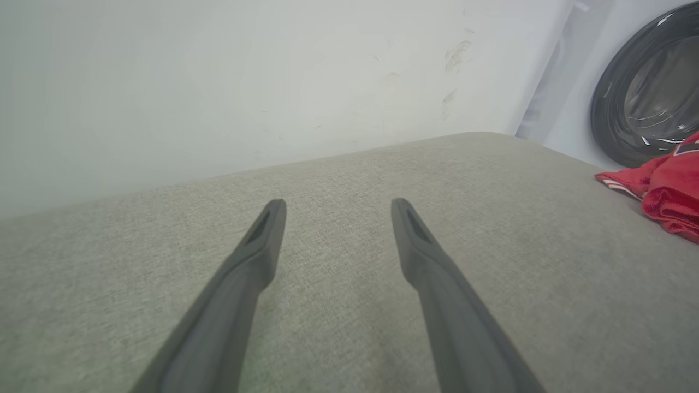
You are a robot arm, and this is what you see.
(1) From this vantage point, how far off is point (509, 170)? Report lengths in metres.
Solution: 0.319
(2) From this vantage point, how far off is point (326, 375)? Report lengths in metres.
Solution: 0.106
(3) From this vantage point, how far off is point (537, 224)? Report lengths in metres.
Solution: 0.220
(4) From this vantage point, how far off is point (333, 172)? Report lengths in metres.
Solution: 0.274
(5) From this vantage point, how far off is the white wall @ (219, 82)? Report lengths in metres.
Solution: 0.351
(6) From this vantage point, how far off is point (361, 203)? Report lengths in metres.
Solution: 0.219
